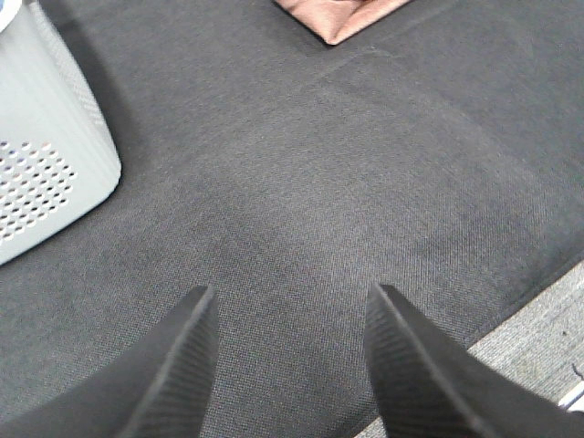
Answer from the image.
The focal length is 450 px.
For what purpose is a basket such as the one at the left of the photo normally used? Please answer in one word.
Storage

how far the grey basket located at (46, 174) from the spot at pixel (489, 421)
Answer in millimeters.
374 millimetres

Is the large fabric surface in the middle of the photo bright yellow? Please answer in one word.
No

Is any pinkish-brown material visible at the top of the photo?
Yes, some pinkish-brown material is visible at the top edge.

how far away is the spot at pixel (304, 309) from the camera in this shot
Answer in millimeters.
346 millimetres

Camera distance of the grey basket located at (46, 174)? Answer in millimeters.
360 millimetres

